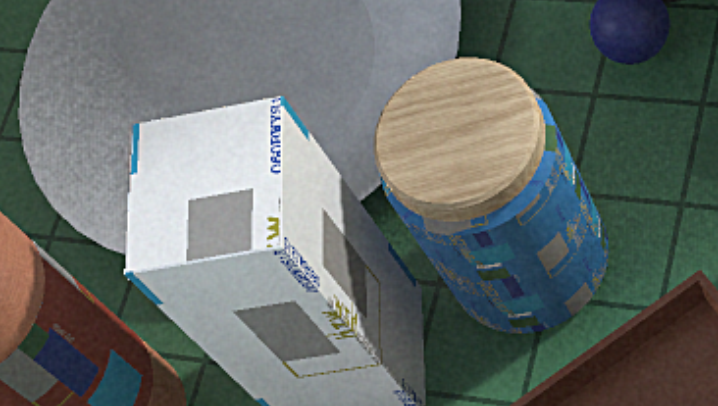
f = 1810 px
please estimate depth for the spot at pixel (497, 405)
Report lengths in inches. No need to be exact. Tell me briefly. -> 33 inches, roughly.
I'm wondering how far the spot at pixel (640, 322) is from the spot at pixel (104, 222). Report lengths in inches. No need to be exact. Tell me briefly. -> approx 11 inches
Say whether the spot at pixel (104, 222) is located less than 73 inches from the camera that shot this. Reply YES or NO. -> YES
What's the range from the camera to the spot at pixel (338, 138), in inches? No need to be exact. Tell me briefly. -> Looks like 37 inches.
